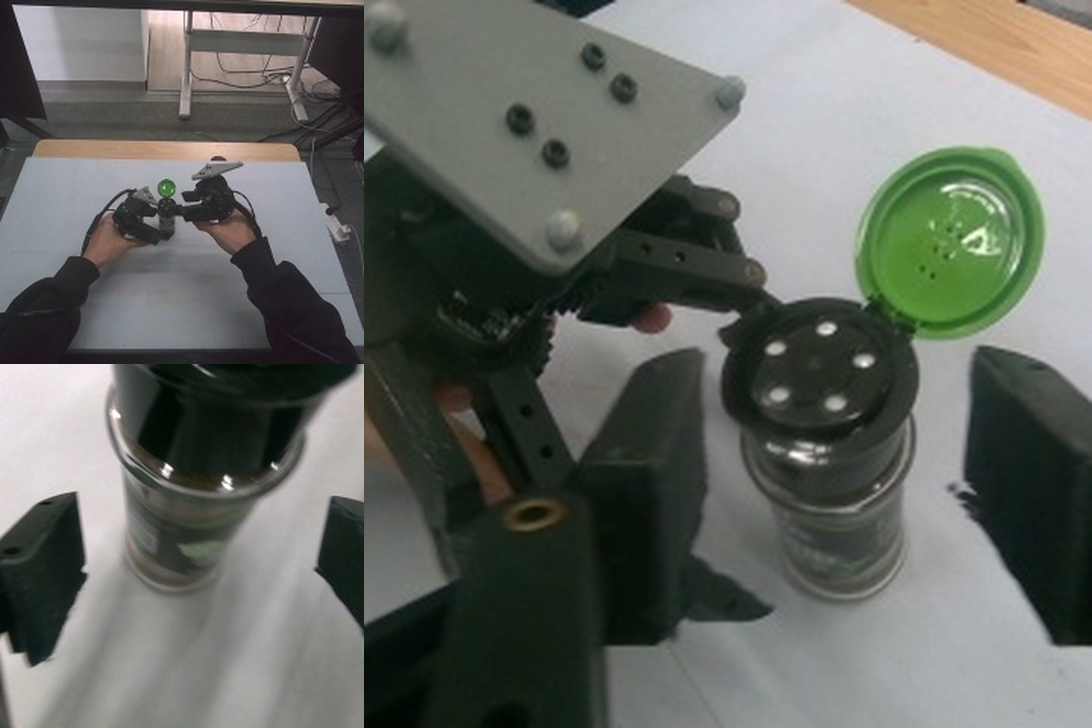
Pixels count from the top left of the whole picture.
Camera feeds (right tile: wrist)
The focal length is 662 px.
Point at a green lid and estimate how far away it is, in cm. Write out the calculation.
Location: (950, 238)
Endpoints: (899, 316), (1012, 155)
Apparent span = √((1012 − 899)² + (316 − 155)²) = 197 px
Actual span ≈ 4.0 cm
Depth = focal length × actual span / apparent span = 662 × 4.0 / 197 = 13.4 cm
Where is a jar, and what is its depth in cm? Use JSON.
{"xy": [832, 486], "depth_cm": 14.1}
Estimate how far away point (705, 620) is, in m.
0.171
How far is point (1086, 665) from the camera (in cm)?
19.1
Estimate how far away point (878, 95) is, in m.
0.357
